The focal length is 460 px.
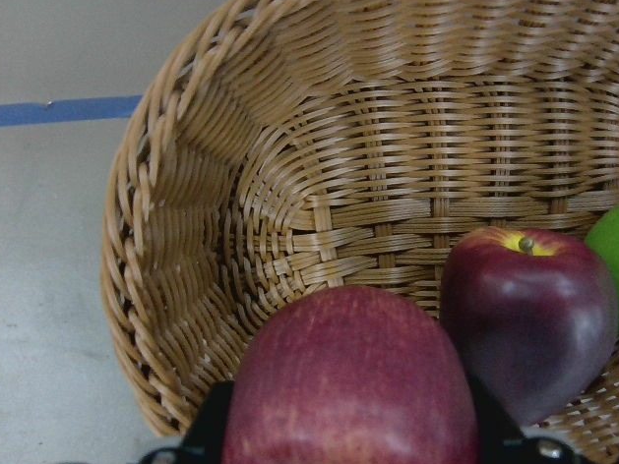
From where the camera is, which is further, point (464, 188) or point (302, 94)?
point (464, 188)

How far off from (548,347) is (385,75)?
144 mm

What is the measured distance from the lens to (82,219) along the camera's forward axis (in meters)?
0.22

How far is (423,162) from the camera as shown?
0.23 metres

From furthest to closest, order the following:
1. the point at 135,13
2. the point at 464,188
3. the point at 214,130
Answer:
the point at 464,188, the point at 135,13, the point at 214,130

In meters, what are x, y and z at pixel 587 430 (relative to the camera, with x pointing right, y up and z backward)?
(0.144, -0.103, -0.236)

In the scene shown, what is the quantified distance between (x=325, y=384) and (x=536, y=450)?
0.172ft

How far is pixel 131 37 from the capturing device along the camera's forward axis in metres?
0.21

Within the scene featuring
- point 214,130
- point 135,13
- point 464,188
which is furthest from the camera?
point 464,188

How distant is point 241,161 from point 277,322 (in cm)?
9.8

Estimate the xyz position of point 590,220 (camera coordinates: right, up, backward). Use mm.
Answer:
(156, 6, -253)

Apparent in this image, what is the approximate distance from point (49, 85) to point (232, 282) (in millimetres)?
126

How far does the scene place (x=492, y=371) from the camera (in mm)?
199

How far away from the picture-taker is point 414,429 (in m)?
0.11

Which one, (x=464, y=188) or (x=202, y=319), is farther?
(x=464, y=188)

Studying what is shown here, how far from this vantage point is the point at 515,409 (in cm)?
20.1

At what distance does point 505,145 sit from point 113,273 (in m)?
0.20

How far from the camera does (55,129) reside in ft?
0.71

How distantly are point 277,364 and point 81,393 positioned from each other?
15.3cm

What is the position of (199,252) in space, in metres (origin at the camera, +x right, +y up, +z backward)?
(-0.052, -0.010, -0.216)

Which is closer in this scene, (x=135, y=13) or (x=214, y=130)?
(x=214, y=130)

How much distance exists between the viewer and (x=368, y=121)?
0.749ft

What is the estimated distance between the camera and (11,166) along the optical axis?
215mm
